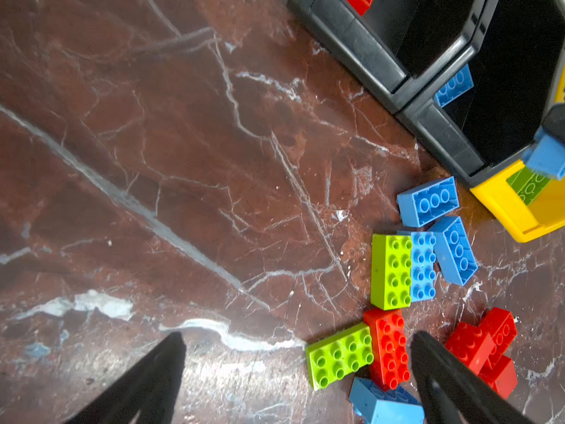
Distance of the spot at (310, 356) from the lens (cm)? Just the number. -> 19.6
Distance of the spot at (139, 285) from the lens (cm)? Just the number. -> 16.3
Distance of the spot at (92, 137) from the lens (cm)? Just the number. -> 15.5
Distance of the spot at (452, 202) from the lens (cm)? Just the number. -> 24.4
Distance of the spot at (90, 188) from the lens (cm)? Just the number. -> 15.4
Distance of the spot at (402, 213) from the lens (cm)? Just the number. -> 23.5
